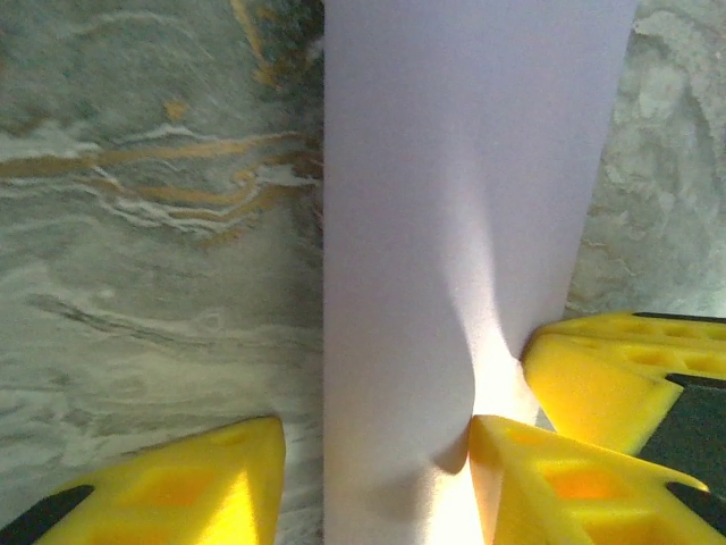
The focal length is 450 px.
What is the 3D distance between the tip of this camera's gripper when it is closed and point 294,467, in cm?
2.1

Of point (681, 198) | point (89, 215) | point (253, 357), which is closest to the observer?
point (89, 215)

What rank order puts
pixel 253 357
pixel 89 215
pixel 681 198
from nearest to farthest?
pixel 89 215 < pixel 253 357 < pixel 681 198

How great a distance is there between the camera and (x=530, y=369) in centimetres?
12.9

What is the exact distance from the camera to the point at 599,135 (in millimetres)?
119

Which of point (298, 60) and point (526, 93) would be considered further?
point (526, 93)

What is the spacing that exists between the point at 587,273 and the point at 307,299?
9.9cm

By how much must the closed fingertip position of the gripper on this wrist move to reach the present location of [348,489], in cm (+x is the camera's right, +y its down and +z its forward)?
(-0.6, 1.4, 0.7)

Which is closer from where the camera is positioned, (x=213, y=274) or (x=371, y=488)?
(x=213, y=274)

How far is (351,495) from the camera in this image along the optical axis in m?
0.10

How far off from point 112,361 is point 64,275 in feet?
0.05

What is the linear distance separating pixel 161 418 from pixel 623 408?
0.10 metres

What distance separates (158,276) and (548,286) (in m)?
0.10

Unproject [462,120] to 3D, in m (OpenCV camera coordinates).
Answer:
(0.017, -0.028, 0.082)

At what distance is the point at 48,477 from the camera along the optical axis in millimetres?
70

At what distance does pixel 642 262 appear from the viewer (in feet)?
0.53

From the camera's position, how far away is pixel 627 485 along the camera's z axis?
0.205 ft

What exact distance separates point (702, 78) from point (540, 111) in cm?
8.4

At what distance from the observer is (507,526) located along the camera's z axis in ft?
0.23

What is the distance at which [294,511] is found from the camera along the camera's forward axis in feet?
0.34

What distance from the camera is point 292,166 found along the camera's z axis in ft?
0.24

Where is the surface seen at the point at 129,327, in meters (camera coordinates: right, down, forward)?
(-0.037, 0.008, 0.069)

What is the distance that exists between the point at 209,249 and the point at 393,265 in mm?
33

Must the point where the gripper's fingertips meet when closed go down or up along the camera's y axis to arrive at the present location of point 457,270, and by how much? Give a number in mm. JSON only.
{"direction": "up", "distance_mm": 36}

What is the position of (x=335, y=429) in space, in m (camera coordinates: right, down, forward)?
(-0.007, 0.034, 0.096)

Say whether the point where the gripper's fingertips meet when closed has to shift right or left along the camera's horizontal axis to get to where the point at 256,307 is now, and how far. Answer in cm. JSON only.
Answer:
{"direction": "left", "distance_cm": 2.1}

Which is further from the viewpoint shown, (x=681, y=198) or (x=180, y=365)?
(x=681, y=198)
